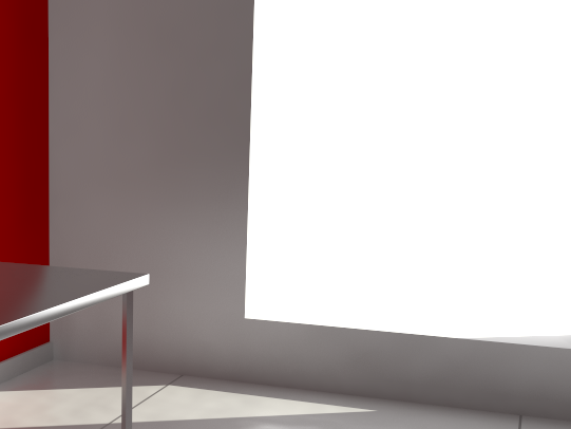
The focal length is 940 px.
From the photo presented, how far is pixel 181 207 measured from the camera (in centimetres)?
426

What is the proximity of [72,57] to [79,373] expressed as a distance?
1472 mm

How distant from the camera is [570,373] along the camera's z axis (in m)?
3.88

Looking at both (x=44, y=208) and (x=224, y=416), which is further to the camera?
(x=44, y=208)

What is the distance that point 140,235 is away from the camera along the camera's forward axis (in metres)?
4.32

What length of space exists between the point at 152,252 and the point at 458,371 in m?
1.46

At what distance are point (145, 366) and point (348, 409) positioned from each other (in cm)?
104

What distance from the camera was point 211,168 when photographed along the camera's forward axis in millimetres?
4205

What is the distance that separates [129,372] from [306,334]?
135cm

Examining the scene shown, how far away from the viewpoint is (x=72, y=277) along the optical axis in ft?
9.30

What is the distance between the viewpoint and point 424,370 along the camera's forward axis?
403 cm

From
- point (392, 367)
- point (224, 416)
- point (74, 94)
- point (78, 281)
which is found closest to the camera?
point (78, 281)

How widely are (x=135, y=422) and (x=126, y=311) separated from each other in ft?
2.78

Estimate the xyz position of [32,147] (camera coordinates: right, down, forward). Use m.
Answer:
(-1.17, -0.31, 4.25)

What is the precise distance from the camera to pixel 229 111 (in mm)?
4163

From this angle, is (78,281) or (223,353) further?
(223,353)

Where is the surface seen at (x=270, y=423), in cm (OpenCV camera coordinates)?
(-6, 82, 367)

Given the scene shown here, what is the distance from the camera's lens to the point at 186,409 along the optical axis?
3.79 metres

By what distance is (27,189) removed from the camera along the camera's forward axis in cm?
423

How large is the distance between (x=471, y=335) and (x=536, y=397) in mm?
363

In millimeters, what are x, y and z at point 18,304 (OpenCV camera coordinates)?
(-692, 232, 2367)

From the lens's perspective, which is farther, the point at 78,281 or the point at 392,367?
the point at 392,367

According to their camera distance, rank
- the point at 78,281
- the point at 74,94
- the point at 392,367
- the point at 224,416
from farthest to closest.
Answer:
1. the point at 74,94
2. the point at 392,367
3. the point at 224,416
4. the point at 78,281
